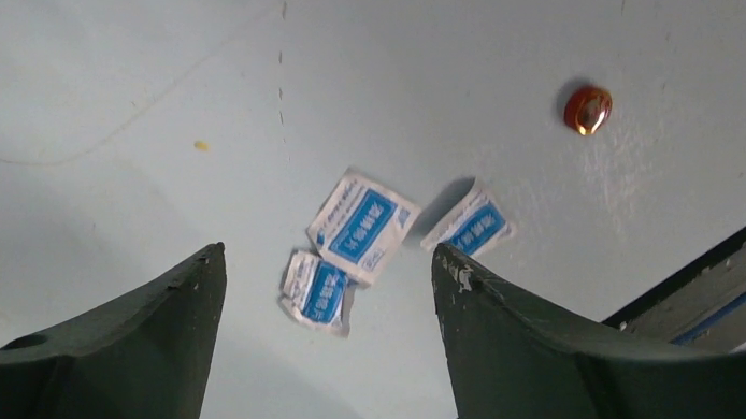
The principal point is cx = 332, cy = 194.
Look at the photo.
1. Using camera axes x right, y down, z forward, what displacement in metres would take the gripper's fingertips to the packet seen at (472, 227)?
0.081, -0.001, 0.112
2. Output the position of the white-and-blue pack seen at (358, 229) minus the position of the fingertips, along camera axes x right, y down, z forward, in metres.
0.015, -0.001, 0.093
